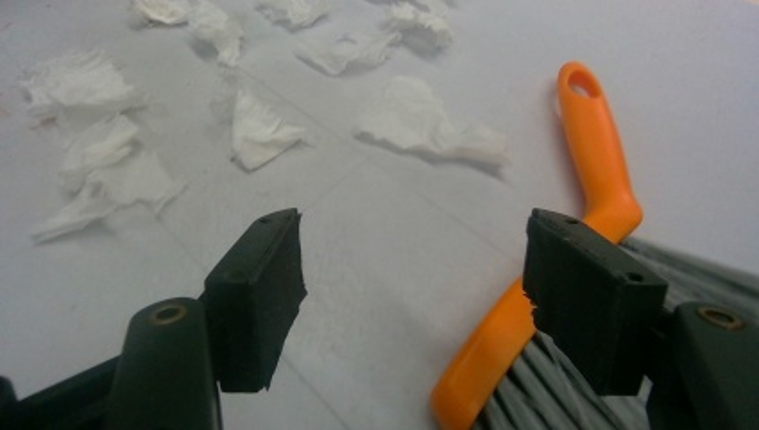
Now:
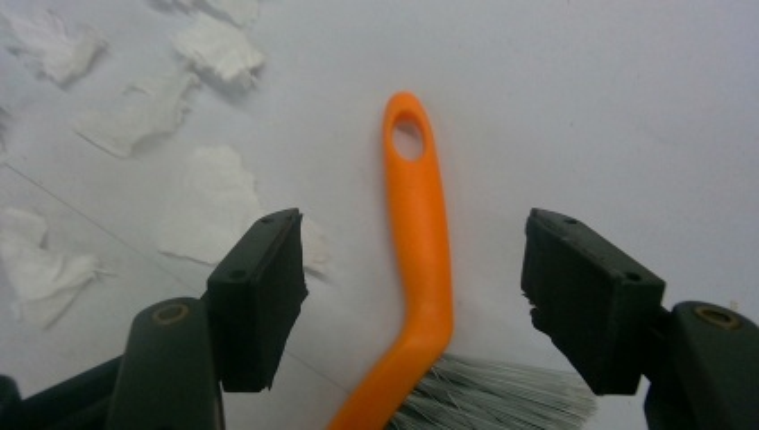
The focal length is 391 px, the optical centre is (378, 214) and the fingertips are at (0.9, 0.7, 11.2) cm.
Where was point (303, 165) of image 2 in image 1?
[484, 101]
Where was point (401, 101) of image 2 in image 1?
[574, 66]
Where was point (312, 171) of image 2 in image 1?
[492, 106]
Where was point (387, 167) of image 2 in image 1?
[563, 103]
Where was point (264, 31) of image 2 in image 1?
[452, 23]
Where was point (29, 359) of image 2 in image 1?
[229, 191]
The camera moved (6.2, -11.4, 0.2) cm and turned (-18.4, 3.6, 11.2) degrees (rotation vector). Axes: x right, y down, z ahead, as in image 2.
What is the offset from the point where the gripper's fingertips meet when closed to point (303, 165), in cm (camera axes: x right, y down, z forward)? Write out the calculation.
In image 1: (484, 101)
Lens distortion: small
With the camera's turn undone = (484, 101) rotated by (18.4, -3.6, -11.2) degrees = (433, -72)
Disparity in y = -72 − 165 = -237 px
Pixels from centre = -72 − 214 = -286 px
Depth = (focal length × move down − pixels from centre × move ahead) ÷ disparity = (391 × (-11.4) − (-286) × 0.2) ÷ (-237) = (-4457.4 − (-57.2)) ÷ (-237) = -4400.2 ÷ (-237) = 18.6 cm
Right of the camera = (x − centre x) × depth ÷ focal length = (303 − 378) × 18.6 ÷ 391 = -3.6 cm
Down from the camera = (y − centre y) × depth ÷ focal length = (165 − 214) × 18.6 ÷ 391 = -2.3 cm
From the fingertips = (right, down, depth) − fingertips = (-3.6, -2.3, 18.6) − (0.9, 0.7, 11.2) = (-4.5, -3.0, 7.4) cm
Between the fingers? no
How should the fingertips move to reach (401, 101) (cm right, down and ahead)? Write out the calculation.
In image 1: (574, 66)
Lens distortion: small
With the camera's turn undone = (574, 66) rotated by (18.4, -3.6, -11.2) degrees = (531, -139)
Disparity in y = -139 − 101 = -240 px
Pixels from centre = -139 − 214 = -353 px
Depth = (focal length × move down − pixels from centre × move ahead) ÷ disparity = (391 × (-11.4) − (-353) × 0.2) ÷ (-240) = (-4457.4 − (-70.6)) ÷ (-240) = -4386.8 ÷ (-240) = 18.3 cm
Right of the camera = (x − centre x) × depth ÷ focal length = (401 − 378) × 18.3 ÷ 391 = 1.1 cm
Down from the camera = (y − centre y) × depth ÷ focal length = (101 − 214) × 18.3 ÷ 391 = -5.3 cm
From the fingertips = (right, down, depth) − fingertips = (1.1, -5.3, 18.3) − (0.9, 0.7, 11.2) = (0.2, -6.0, 7.1) cm
Between the fingers? no
